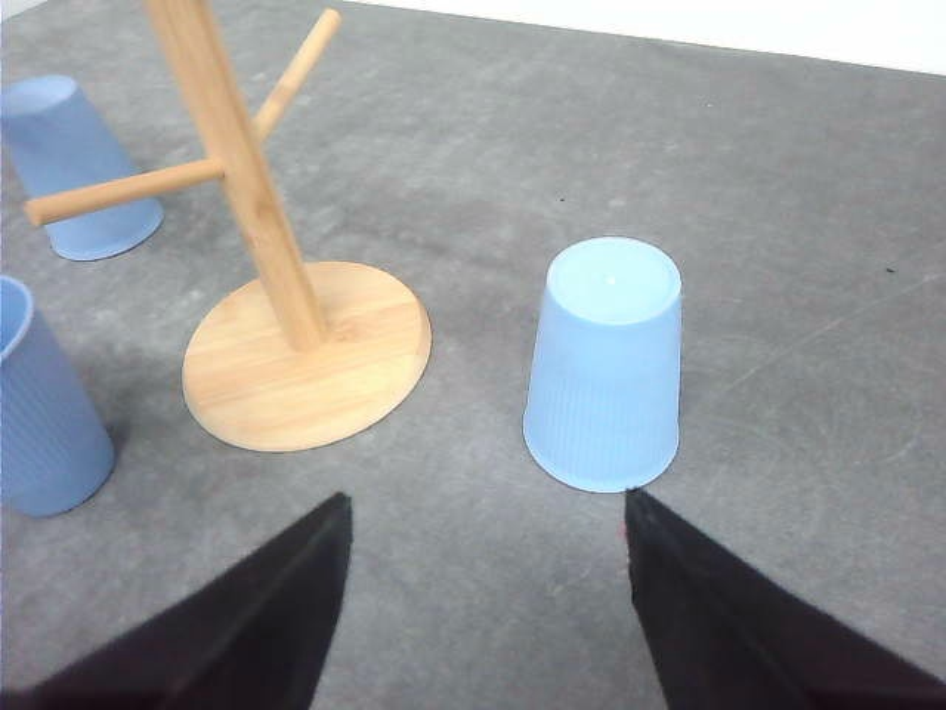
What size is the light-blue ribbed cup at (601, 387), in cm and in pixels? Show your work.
Actual span ~ 12.6 cm
Edges: (599, 491), (606, 237)
Span in pixels = sqrt((606 - 599)**2 + (491 - 237)**2) = 254 px
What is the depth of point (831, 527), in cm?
31.8
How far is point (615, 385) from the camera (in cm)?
29.0
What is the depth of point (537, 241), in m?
0.477
